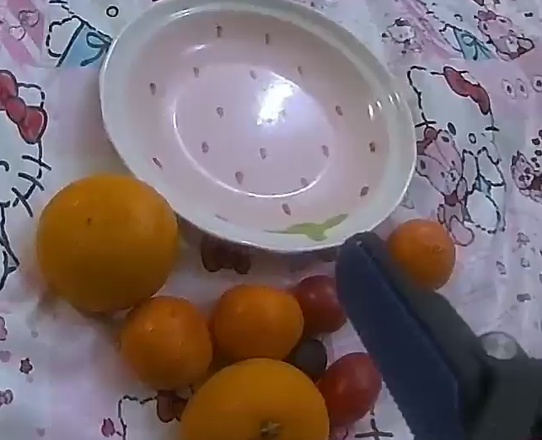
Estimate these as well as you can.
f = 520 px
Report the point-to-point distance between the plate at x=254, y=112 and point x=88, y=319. Approximately 17 centimeters.
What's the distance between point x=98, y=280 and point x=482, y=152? Approximately 28 centimeters.
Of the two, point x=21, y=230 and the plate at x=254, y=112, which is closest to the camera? Point x=21, y=230 is nearer.
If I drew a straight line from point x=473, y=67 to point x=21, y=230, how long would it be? Looks like 36 centimeters.
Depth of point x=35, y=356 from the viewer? I'd estimate 21 centimeters.
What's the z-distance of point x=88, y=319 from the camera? It's about 23 centimeters away.
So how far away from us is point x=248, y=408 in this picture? Roughly 20 centimeters from the viewpoint.
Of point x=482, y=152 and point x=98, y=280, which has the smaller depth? Pretty sure it's point x=98, y=280.
